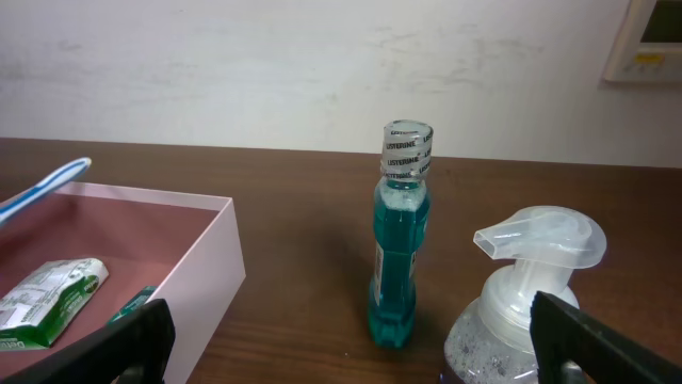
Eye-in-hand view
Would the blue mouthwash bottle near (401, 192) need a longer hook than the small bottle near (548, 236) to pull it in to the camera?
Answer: yes
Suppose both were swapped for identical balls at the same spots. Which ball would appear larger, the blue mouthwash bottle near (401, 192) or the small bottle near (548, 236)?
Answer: the small bottle
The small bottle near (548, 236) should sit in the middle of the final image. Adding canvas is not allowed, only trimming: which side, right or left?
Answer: left
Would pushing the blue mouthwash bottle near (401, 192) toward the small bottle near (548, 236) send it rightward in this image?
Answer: yes
